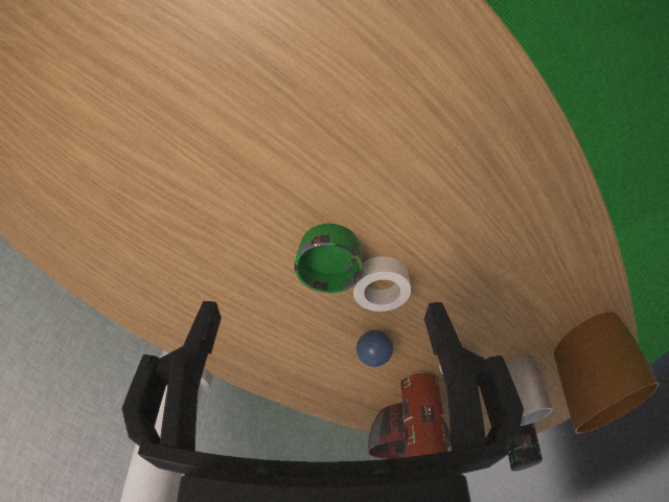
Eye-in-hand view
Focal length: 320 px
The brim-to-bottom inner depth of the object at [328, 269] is 0.020 m.
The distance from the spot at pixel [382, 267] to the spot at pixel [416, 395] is 0.209 m.
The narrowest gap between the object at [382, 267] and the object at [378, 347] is 0.042 m.
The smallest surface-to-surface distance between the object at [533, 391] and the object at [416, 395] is 0.095 m.
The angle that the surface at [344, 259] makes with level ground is 0°.
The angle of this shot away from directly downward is 39°.
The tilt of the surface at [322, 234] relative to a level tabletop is 88°.
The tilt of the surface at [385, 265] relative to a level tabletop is 90°.
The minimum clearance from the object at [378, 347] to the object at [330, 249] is 0.082 m.
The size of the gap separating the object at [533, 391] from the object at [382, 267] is 0.231 m.
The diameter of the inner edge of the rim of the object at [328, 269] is 0.049 m.
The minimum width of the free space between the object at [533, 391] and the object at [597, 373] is 0.025 m.
